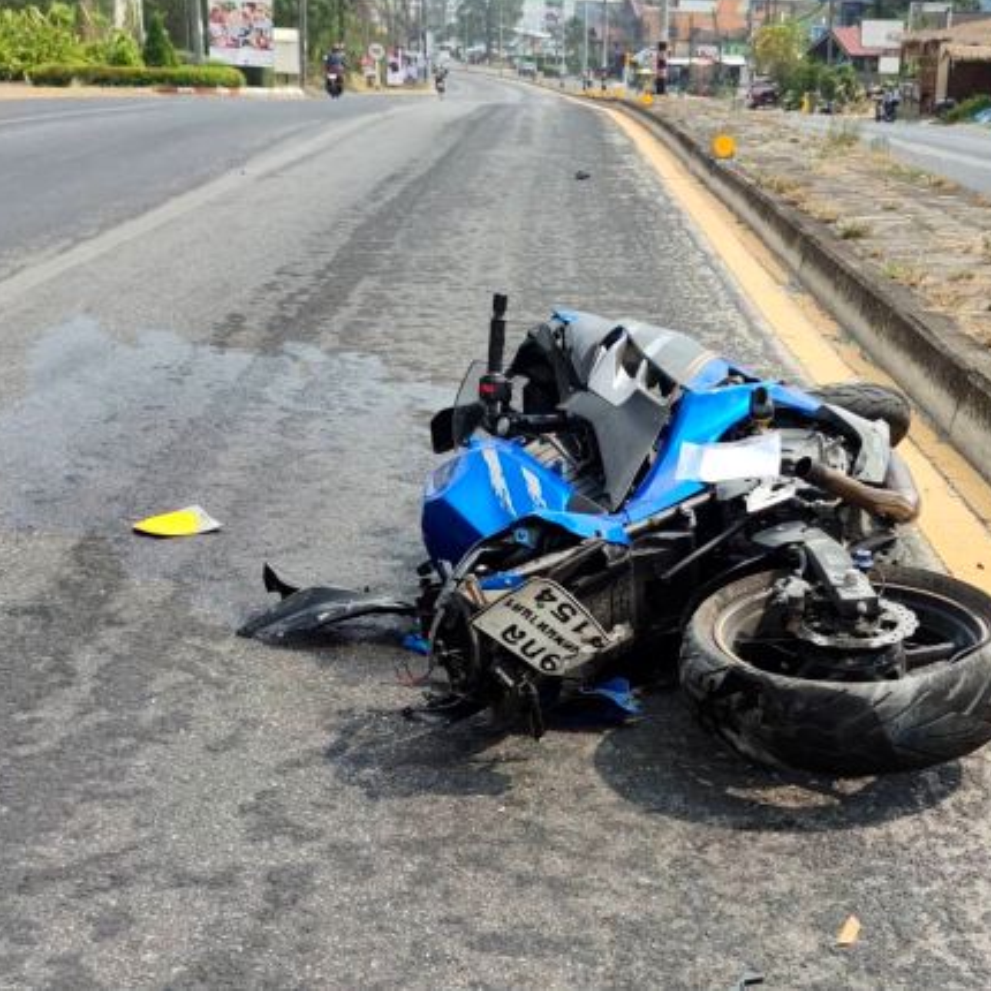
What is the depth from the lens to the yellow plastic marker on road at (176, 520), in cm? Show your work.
Edge pixels: (132, 530), (216, 518)
Actual size parallel to the image plane ≈ 26.0 cm
Size in pixels = √((216 − 132)² + (530 − 518)²) = 85 px
Focal length ≈ 1490 px
Depth = focal length × actual size ÷ size in pixels = 1490 × 26.0 ÷ 85 = 455.8 cm
